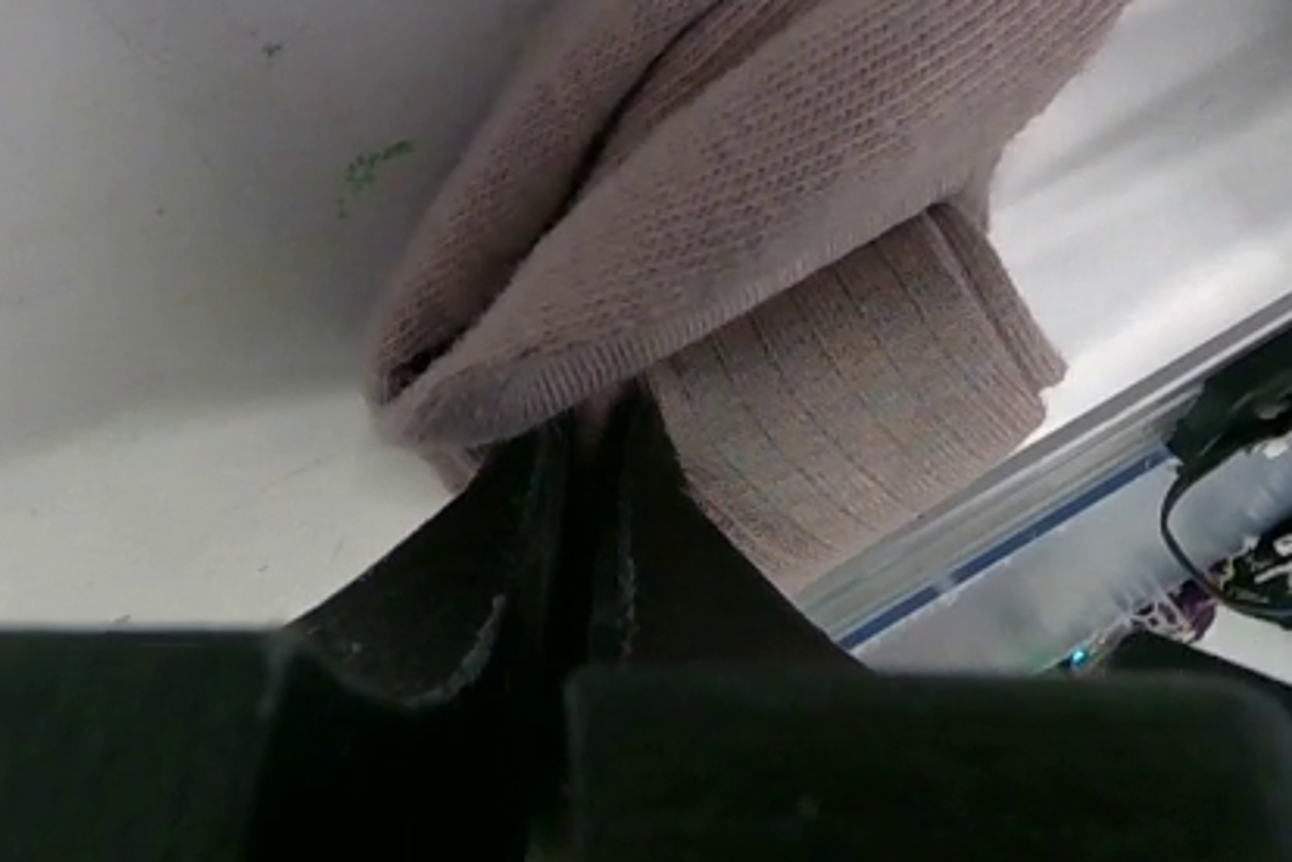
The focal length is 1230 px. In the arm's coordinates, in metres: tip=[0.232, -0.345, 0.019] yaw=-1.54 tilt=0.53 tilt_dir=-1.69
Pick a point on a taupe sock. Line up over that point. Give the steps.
Taupe sock: pixel (700, 204)
Where the gripper would land: (562, 356)
Gap right in the picture ≈ 0.003 m
Gap up in the picture ≈ 0.056 m
Picture right, in the arm's axes = (cos(yaw), sin(yaw)) = (cos(-1.54), sin(-1.54)) = (0.031, -1.000)
Picture up, in the arm's axes = (-sin(yaw), cos(yaw)) = (1.000, 0.031)
Move = gap right * picture right + gap up * picture up = 0.003 * (0.031, -1.000) + 0.056 * (1.000, 0.031) = (0.056, -0.001) m
Goal = tip + move = (0.232, -0.345) + (0.056, -0.001) = (0.288, -0.346) m
Length of the move = sqrt(0.056^2 + (-0.001)^2) = 0.056 m
Lined up already (within 0.02 m)? 0.056 >= 0.02, so no
